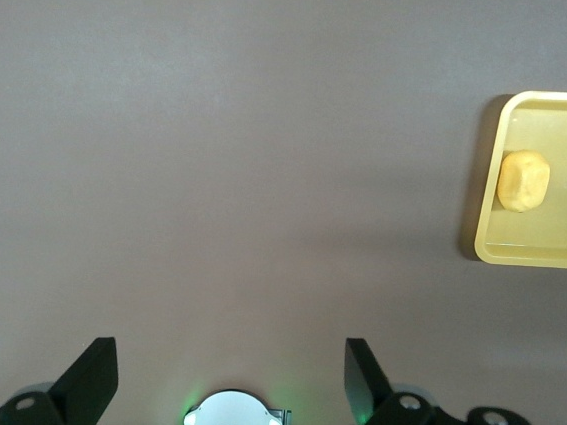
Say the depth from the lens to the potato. 55.2 centimeters.
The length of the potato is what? close to 9.0 centimeters
